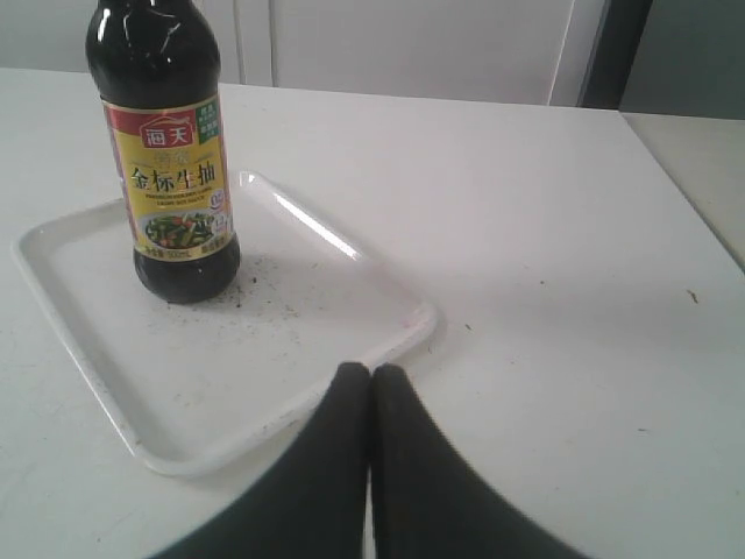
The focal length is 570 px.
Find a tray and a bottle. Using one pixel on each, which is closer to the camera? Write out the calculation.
Tray: at (194, 383), depth ≈ 32.6 cm
Bottle: at (151, 49), depth ≈ 28.4 cm
Compare the depths: 28.4 < 32.6
Closer: bottle
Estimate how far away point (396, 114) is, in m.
0.68
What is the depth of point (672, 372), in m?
0.35
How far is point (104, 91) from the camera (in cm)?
29.7
